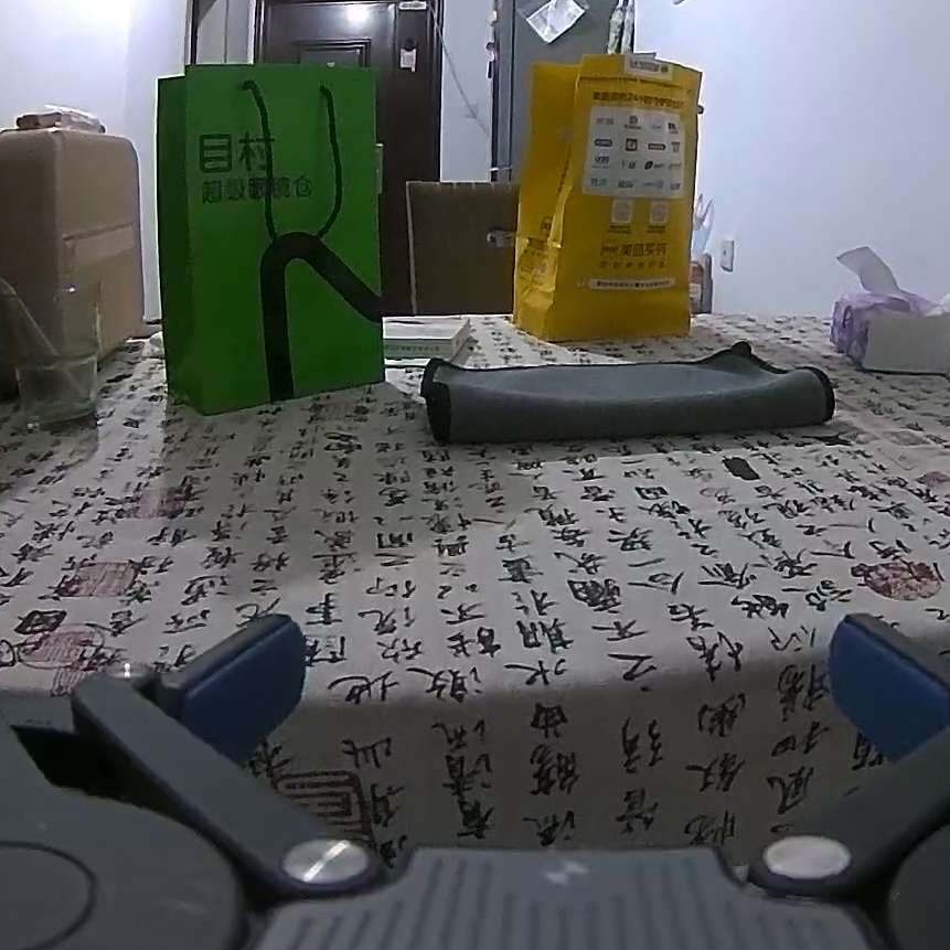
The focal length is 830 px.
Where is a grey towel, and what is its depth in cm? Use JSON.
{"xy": [627, 402], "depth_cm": 56.2}
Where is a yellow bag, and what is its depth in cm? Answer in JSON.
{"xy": [608, 198], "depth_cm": 83.6}
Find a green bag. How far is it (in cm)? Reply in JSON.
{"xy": [271, 236], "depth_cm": 60.2}
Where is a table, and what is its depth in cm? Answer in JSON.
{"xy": [575, 567], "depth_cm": 37.7}
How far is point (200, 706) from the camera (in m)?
0.10
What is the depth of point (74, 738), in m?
0.08
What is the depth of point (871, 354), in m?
0.78
